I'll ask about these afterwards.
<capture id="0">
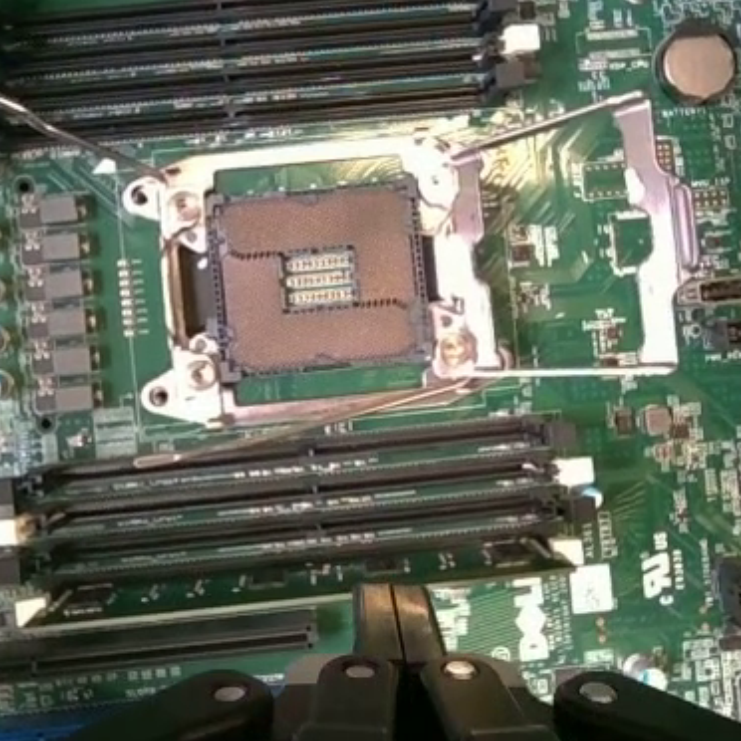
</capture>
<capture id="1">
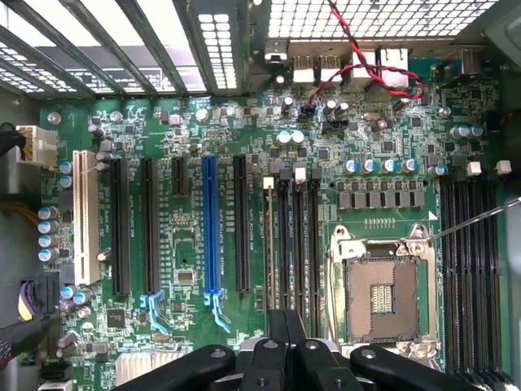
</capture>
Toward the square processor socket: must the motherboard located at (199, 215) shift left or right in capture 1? right
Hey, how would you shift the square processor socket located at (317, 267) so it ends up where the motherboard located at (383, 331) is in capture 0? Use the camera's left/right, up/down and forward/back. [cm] 1.8 right, 1.8 down, 0.1 back
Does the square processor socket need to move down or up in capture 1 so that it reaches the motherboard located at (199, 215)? up
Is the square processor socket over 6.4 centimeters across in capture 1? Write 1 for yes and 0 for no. 0
